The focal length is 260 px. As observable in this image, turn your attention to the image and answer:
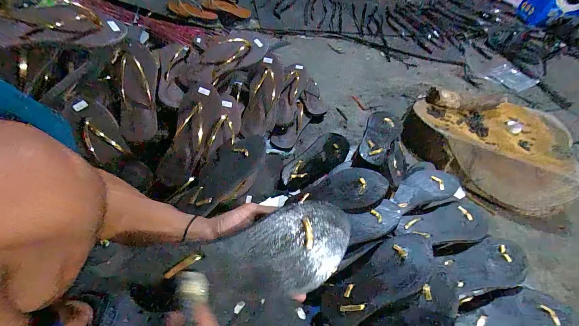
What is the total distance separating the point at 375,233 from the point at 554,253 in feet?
1.49

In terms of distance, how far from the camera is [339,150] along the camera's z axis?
29.54 inches

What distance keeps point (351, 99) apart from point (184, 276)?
33.90 inches

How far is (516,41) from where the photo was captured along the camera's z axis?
1355mm

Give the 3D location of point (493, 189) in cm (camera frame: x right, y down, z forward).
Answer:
(55.3, 7.2, 71.3)

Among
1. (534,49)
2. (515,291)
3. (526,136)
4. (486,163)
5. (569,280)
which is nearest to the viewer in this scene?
(515,291)

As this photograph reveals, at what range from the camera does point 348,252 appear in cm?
52.8

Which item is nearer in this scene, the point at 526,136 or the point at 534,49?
the point at 526,136

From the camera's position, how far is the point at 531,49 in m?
1.34

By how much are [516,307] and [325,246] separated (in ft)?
1.19

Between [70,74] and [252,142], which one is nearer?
[70,74]

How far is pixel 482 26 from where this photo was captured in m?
1.39

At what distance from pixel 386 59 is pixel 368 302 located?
3.651 ft

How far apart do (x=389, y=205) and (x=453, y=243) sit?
0.15 metres

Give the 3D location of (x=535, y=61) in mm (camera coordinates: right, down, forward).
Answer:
(1190, -491, 1276)

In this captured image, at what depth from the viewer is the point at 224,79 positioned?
0.68m

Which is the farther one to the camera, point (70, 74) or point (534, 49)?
point (534, 49)

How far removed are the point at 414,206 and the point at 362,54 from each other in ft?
2.90

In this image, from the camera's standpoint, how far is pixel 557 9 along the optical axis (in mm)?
1455

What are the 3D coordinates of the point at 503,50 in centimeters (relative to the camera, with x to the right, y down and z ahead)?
(108.7, -57.0, 133.9)

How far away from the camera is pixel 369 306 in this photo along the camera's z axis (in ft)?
1.53

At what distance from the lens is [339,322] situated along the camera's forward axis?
468mm

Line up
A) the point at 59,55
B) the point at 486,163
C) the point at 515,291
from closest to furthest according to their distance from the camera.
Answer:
the point at 59,55
the point at 515,291
the point at 486,163
